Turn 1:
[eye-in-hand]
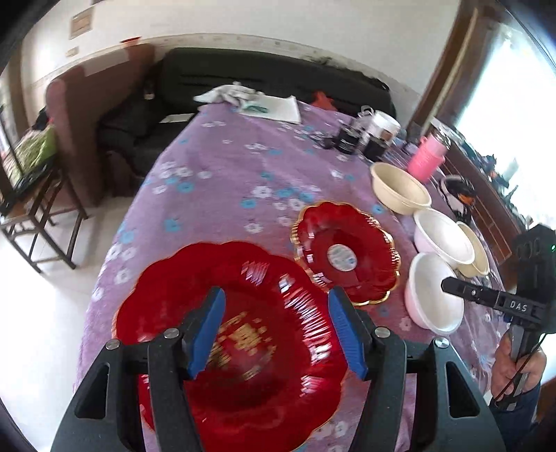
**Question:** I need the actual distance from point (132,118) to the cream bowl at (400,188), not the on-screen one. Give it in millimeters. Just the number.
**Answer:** 1323

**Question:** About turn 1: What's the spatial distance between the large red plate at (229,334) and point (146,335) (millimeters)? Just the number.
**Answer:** 82

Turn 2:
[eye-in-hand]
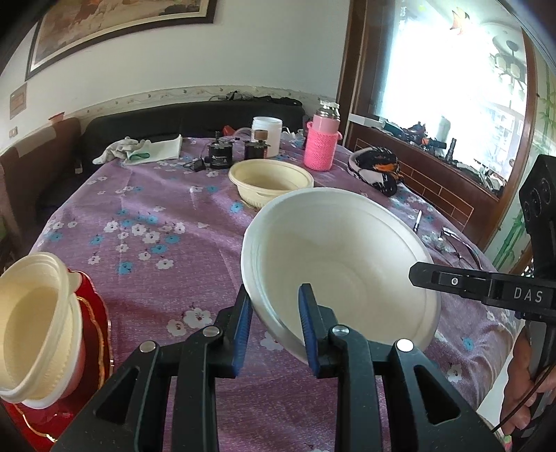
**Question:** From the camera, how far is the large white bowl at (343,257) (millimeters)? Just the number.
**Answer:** 181

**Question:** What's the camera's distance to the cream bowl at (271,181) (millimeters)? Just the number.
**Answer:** 420

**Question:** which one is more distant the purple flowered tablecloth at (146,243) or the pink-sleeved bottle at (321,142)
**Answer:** pink-sleeved bottle

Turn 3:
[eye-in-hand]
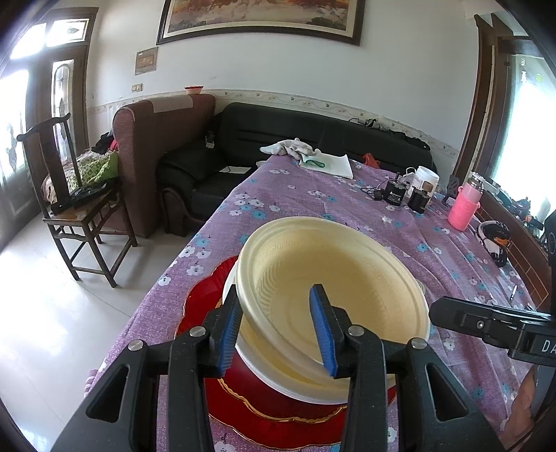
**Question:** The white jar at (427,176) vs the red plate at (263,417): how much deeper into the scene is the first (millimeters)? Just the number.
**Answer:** 419

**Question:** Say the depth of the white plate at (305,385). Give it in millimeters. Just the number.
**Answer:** 88

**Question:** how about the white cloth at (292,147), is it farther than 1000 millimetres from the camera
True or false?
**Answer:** false

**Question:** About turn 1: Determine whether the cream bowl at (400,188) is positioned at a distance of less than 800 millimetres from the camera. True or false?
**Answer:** true

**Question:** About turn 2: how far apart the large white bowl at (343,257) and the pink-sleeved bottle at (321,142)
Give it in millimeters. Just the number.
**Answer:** 407

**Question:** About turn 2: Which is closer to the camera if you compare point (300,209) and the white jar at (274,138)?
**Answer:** point (300,209)

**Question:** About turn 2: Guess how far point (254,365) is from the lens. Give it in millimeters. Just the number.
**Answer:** 154

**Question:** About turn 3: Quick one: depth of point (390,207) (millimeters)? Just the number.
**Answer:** 503

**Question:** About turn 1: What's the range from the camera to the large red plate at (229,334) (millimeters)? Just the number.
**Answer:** 190

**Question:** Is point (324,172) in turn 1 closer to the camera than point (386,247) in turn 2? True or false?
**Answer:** false

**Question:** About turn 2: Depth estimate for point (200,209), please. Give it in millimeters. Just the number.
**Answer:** 328

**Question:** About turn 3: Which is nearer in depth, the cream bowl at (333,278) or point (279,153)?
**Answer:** cream bowl at (333,278)

